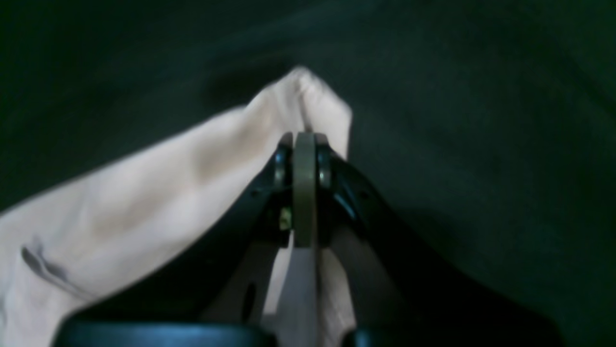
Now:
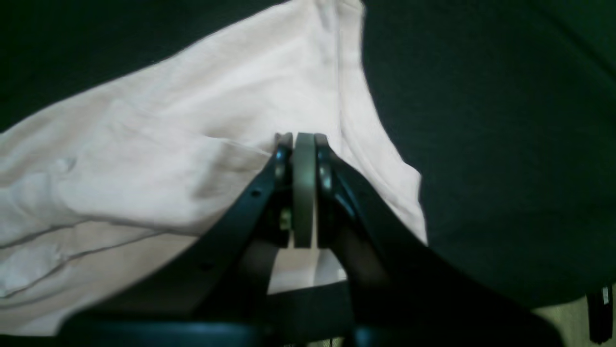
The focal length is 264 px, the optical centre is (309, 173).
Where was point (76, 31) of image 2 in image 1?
out of view
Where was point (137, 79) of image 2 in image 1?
[49, 204]
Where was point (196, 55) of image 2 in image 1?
[117, 179]
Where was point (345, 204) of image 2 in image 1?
on the gripper
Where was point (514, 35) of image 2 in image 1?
[577, 166]
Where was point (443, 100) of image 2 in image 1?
[463, 263]
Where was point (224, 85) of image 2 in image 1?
[157, 223]
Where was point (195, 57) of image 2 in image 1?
[115, 182]
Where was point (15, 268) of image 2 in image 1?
out of view
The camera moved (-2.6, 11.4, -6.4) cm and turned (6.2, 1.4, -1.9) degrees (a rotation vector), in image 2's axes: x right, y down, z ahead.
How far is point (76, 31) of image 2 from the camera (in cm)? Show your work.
Match in image 1: out of view, so can't triangulate
Depth ≈ 24.8 cm
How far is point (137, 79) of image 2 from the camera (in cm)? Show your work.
Match in image 1: (49, 204)
Lens distortion: small
With the camera's turn undone = (49, 204) rotated by (-6.2, -1.4, 1.9) degrees = (30, 225)
Parallax in y = 225 − 79 = 146 px
Pixels from centre = 225 − 173 = 52 px
Depth = (focal length × move down − pixels from centre × move ahead) / parallax = (264 × 11.4 − 52 × (-6.4)) / 146 = (3009.6 − (-332.8)) / 146 = 3342.4 / 146 = 22.9 cm
